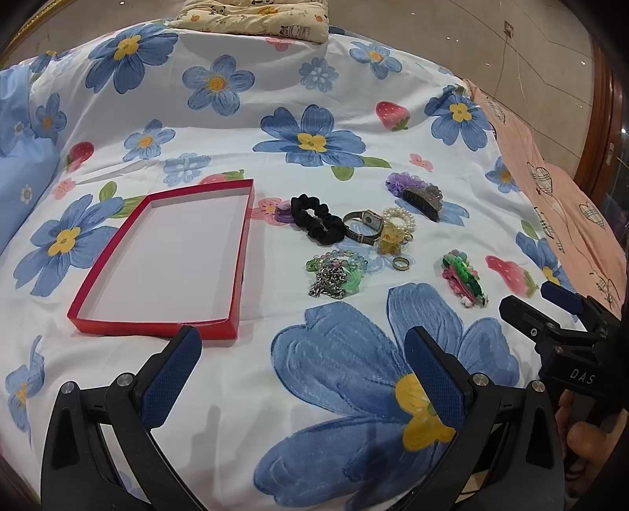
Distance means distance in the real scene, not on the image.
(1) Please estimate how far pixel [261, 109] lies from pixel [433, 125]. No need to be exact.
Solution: About 525 mm
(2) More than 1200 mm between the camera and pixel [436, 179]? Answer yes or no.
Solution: No
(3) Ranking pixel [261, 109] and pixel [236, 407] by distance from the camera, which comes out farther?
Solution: Pixel [261, 109]
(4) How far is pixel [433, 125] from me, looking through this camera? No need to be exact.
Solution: About 600 mm
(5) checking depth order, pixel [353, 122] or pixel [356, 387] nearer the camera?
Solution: Pixel [356, 387]
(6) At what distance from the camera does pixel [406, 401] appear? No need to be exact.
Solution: About 155 mm
